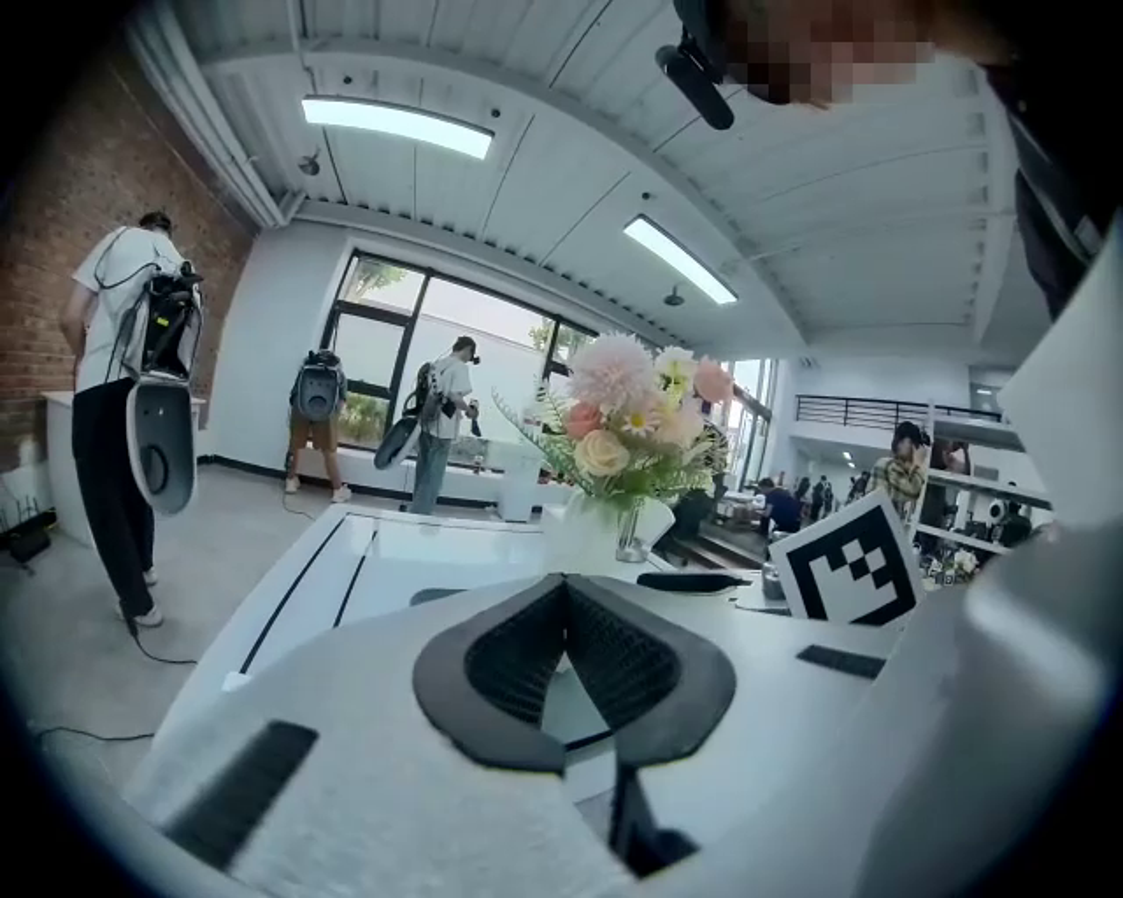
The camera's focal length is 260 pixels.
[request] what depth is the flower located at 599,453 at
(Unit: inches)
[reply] 8.2
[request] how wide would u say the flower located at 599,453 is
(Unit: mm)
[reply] 39
